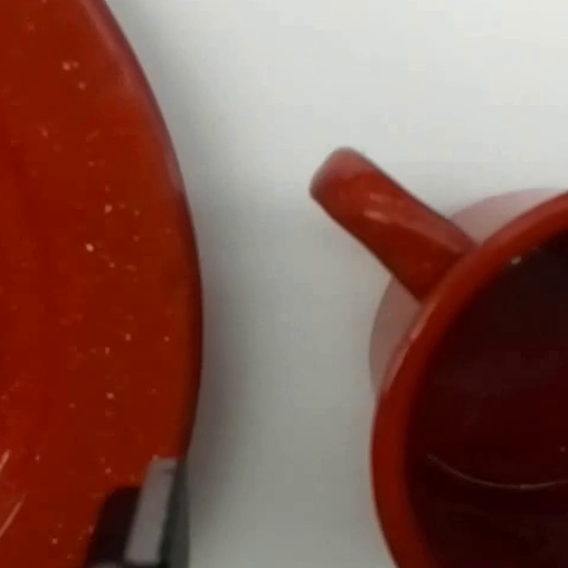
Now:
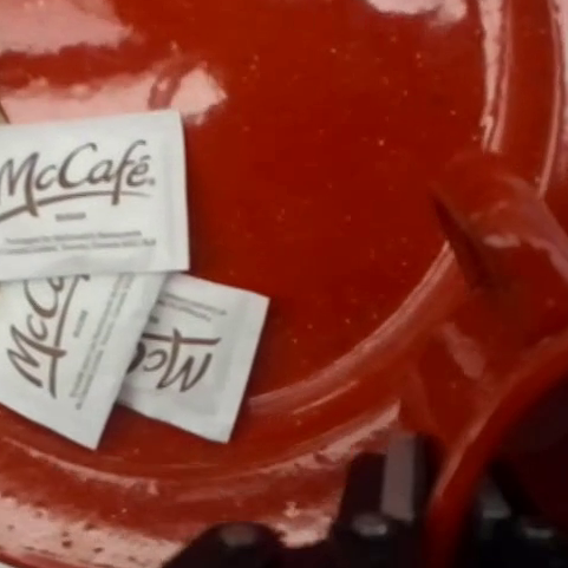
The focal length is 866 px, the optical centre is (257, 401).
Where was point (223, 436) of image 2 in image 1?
out of view
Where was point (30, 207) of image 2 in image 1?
out of view
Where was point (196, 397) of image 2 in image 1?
out of view
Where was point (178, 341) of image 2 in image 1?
out of view
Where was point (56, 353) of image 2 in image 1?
out of view
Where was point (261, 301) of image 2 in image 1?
out of view
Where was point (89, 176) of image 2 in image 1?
out of view
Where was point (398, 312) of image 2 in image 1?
out of view
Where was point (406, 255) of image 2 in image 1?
out of view
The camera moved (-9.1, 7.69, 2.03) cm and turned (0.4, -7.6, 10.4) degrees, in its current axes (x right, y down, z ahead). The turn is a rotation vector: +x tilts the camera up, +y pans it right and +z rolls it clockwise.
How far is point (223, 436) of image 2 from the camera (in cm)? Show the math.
Match in image 1: out of view, so can't triangulate
Depth ≈ 24.1 cm
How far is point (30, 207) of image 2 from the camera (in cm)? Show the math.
Match in image 1: out of view, so can't triangulate
Depth ≈ 23.0 cm
